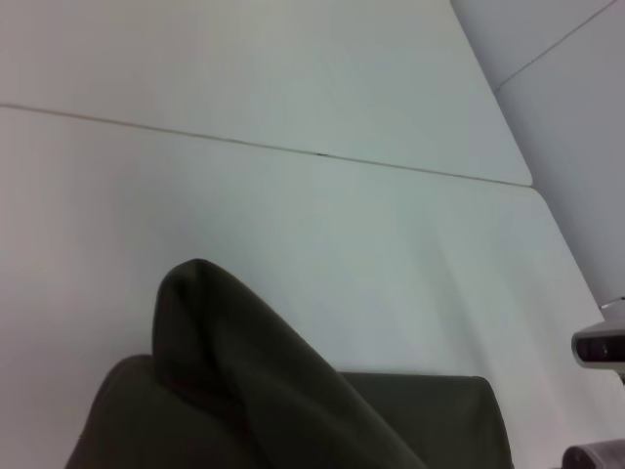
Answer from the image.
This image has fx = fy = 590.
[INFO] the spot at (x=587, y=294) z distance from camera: 84.0 centimeters
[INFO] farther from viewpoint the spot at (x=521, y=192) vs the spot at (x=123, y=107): the spot at (x=521, y=192)
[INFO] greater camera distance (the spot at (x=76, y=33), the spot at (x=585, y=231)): the spot at (x=585, y=231)
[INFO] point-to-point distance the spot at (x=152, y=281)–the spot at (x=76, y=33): 20.4 centimeters
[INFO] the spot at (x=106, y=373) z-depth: 34.7 centimeters
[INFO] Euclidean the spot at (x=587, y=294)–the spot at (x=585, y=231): 10.1 centimeters
